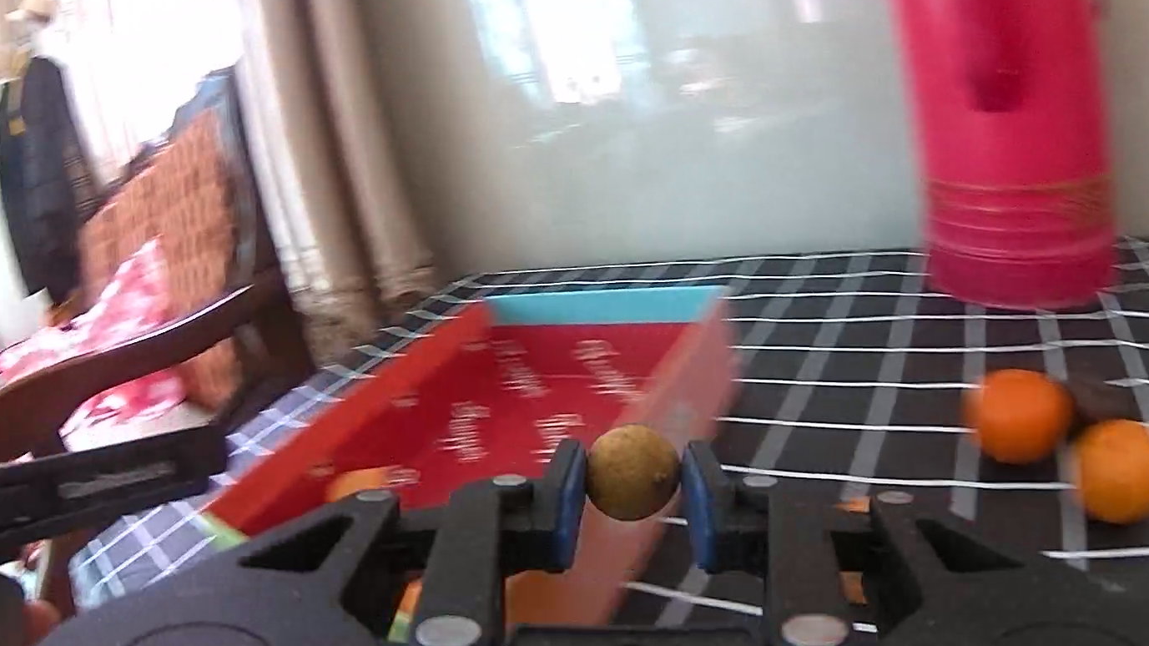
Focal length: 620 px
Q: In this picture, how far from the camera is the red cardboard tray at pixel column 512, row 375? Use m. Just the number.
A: 0.413
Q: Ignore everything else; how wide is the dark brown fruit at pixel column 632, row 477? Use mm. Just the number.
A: 18
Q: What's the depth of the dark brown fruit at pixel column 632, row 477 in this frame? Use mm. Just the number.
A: 115
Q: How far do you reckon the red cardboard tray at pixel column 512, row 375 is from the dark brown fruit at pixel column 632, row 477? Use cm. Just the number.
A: 31.0
